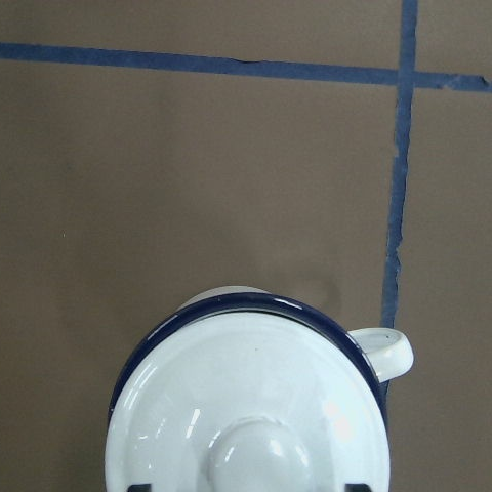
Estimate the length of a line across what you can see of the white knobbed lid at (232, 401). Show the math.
Actual size ≈ 9.3 cm
Endpoints: (116, 401), (376, 401)
Apparent size = 376 − 116 = 260 px
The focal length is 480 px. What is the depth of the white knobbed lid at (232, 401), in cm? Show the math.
Depth = focal length × actual size / apparent size = 480 × 9.3 / 260 = 17.2 cm
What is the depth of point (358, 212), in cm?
28.6
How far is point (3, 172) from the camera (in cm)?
28.4
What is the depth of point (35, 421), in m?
0.289
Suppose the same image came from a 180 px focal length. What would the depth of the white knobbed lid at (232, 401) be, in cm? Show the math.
Depth = focal length × actual size / apparent size = 180 × 9.3 / 260 = 6.4 cm
